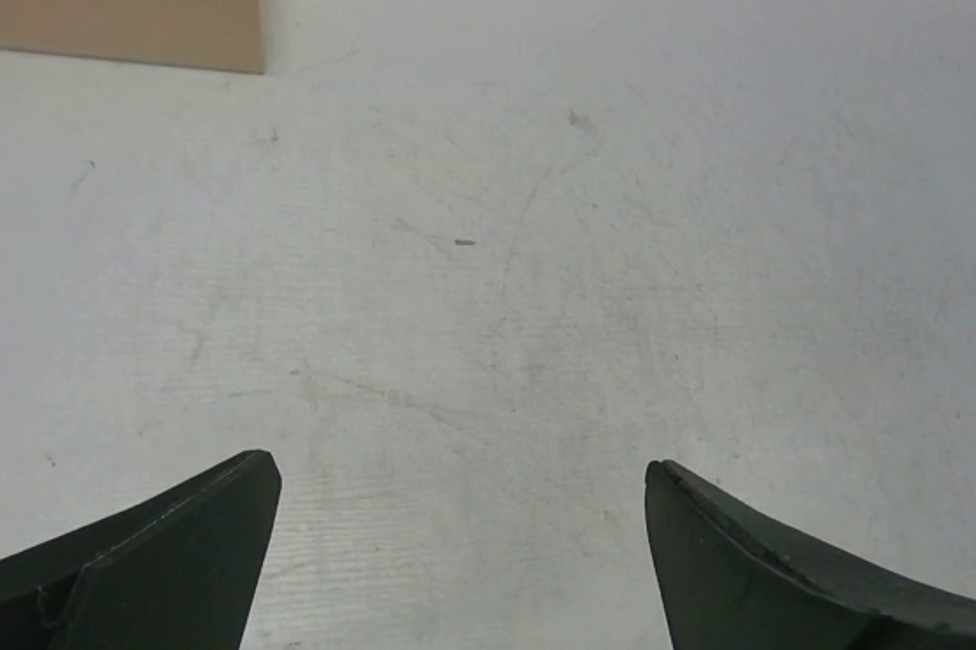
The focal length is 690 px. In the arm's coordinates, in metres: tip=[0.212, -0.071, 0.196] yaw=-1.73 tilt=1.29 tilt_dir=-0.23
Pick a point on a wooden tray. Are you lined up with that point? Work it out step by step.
Wooden tray: pixel (191, 16)
Spot straight below the gripper: (380, 582)
Error right in the picture ~ -0.122 m
Error up in the picture ~ 0.281 m
Picture right, in the arm's axes = (cos(yaw), sin(yaw)) = (cos(-1.73), sin(-1.73)) = (-0.159, -0.987)
Picture up, in the arm's axes = (-sin(yaw), cos(yaw)) = (0.987, -0.159)
Move = error right * picture right + error up * picture up = -0.122 * (-0.159, -0.987) + 0.281 * (0.987, -0.159) = (0.297, 0.076) m
Goal = tip + move = (0.212, -0.071) + (0.297, 0.076) = (0.509, 0.005) m
Length of the move = sqrt(0.297**2 + 0.076**2) = 0.307 m
Lined up (within 0.02 m)? 0.307 >= 0.02, so no
